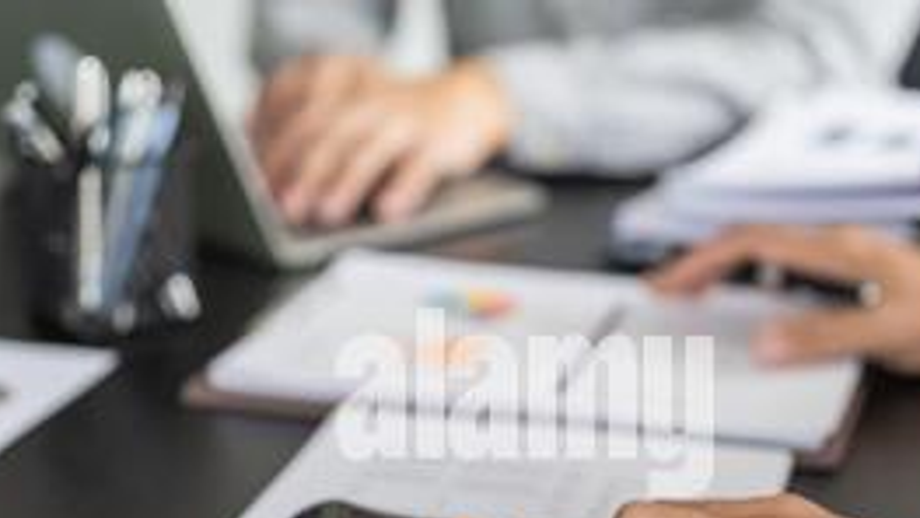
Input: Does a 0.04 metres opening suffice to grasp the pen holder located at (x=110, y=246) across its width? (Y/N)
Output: N
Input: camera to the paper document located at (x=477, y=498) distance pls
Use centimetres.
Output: roughly 132.4 centimetres
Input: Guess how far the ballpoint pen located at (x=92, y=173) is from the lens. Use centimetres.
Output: roughly 150.3 centimetres
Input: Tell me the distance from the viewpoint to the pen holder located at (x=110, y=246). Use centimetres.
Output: roughly 151.9 centimetres
